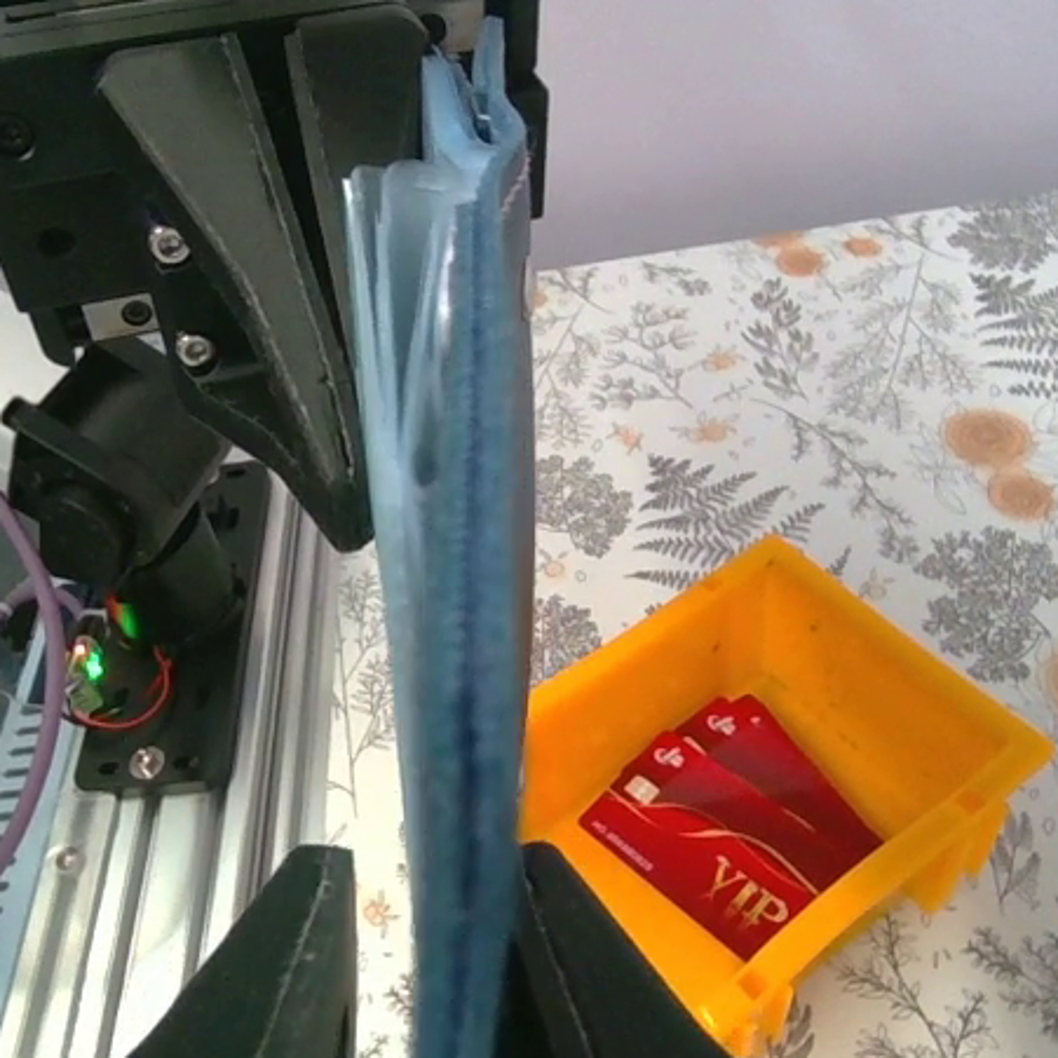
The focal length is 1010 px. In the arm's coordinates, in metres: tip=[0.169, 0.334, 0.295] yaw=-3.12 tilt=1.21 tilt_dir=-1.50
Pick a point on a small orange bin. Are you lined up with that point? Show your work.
Small orange bin: at (826, 648)
Spot straight below the gripper: below the picture
Error right in the picture: about 0.111 m
Error up in the picture: about 0.188 m
Picture right, in the arm's axes = (cos(yaw), sin(yaw)) = (cos(-3.12), sin(-3.12)) = (-1.000, -0.022)
Picture up, in the arm's axes = (-sin(yaw), cos(yaw)) = (0.022, -1.000)
Move = error right * picture right + error up * picture up = 0.111 * (-1.000, -0.022) + 0.188 * (0.022, -1.000) = (-0.107, -0.190) m
Goal = tip + move = (0.169, 0.334) + (-0.107, -0.190) = (0.062, 0.144) m
Length of the move = sqrt((-0.107)^2 + (-0.190)^2) = 0.218 m
Lined up (within 0.02 m)? 0.218 >= 0.02, so no
